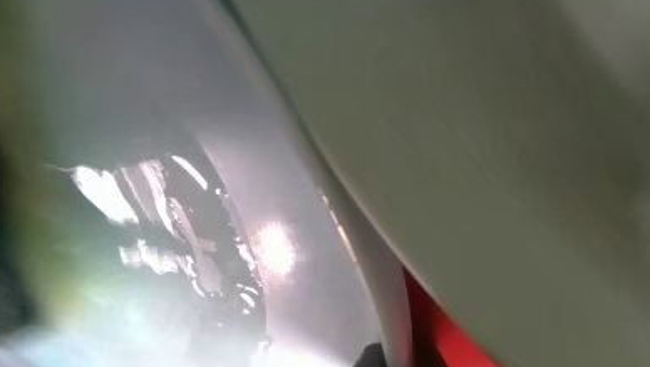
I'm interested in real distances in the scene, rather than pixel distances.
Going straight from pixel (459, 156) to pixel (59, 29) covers 7.9 cm.
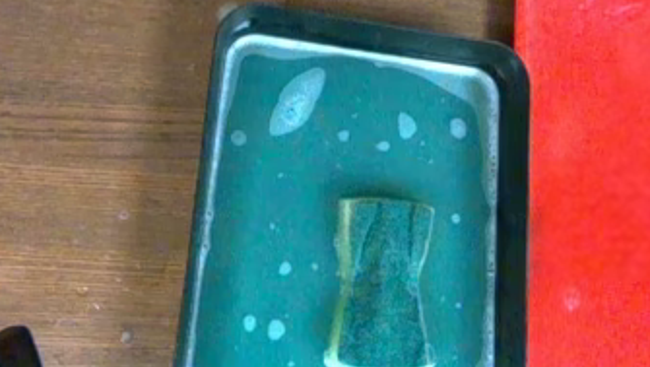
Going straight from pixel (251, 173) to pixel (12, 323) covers 14.5 cm.
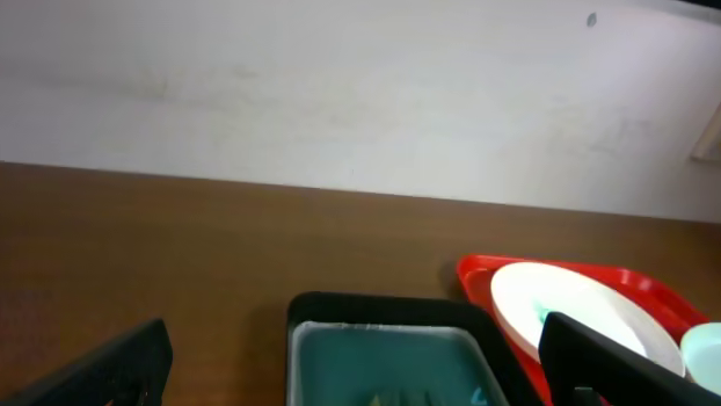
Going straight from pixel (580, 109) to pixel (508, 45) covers 19.2 cm.
